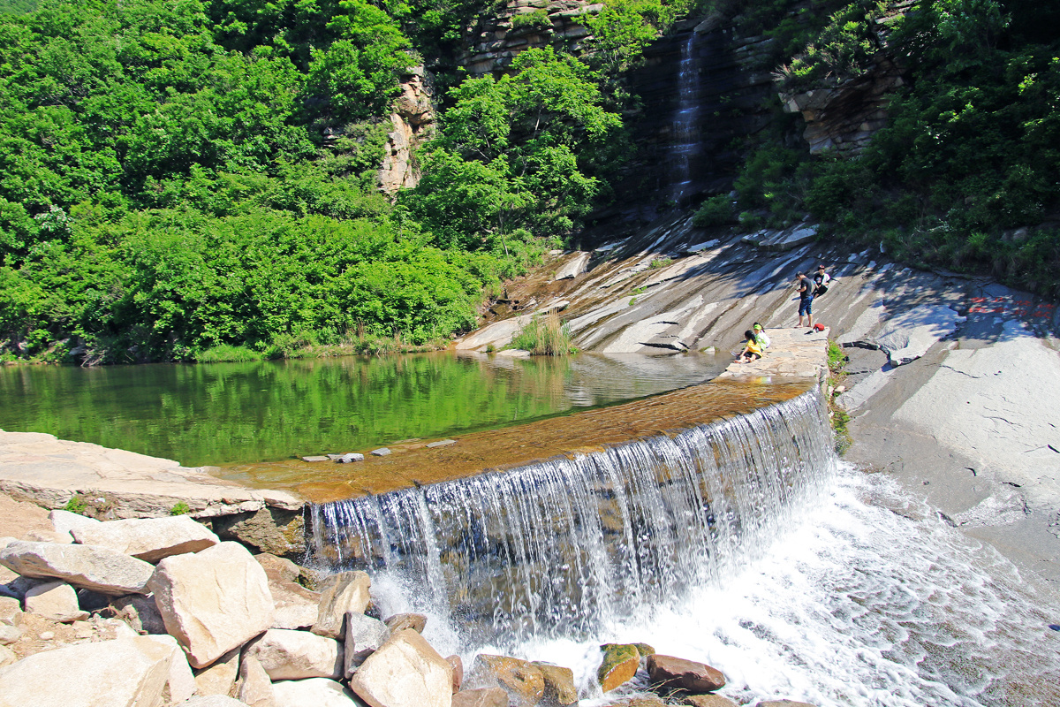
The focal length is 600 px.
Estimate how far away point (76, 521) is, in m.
4.074
